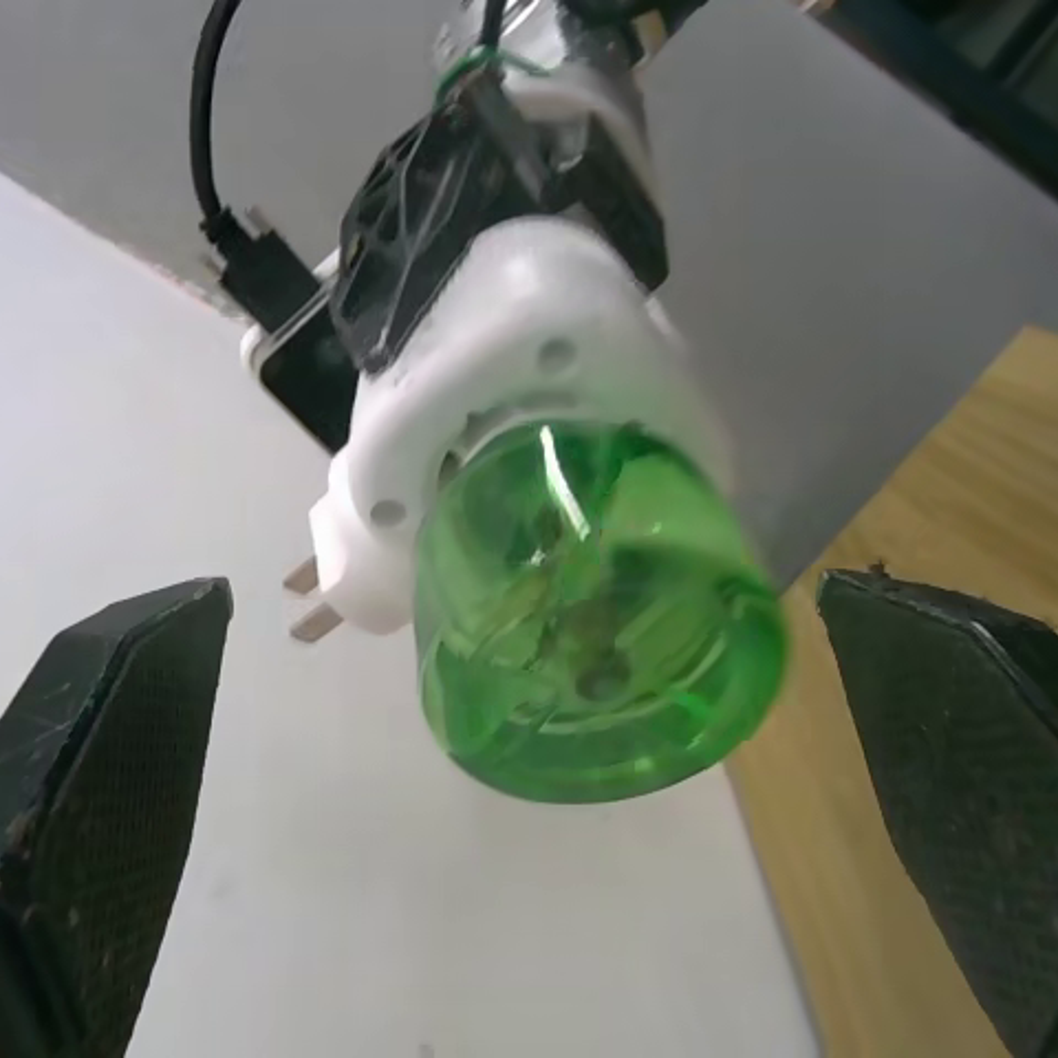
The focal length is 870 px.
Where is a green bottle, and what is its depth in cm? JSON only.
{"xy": [602, 633], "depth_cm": 10.5}
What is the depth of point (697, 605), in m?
0.10
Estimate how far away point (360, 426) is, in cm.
13.1
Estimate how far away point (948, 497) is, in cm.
47.4
